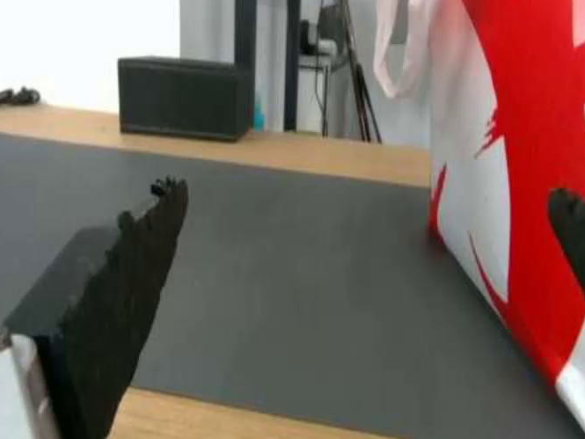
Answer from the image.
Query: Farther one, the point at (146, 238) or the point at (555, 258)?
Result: The point at (555, 258).
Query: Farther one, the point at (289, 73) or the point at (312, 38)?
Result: The point at (312, 38).
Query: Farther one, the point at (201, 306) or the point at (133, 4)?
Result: The point at (133, 4).
